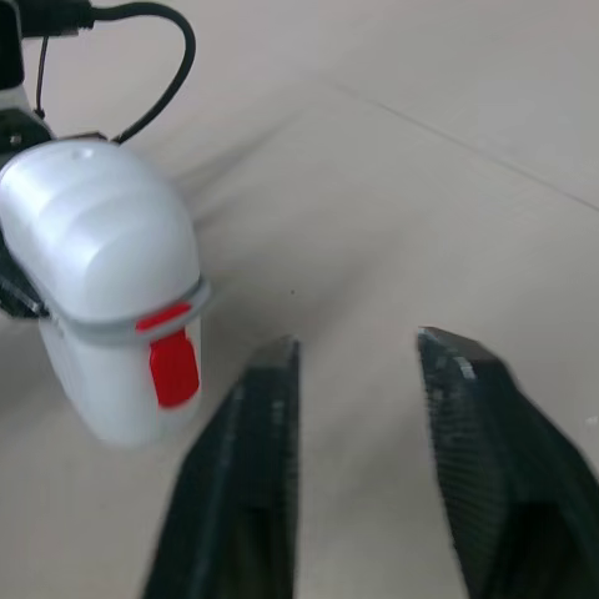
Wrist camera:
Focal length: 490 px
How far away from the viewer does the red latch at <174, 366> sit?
142 mm.
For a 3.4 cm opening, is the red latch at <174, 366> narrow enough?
Yes.
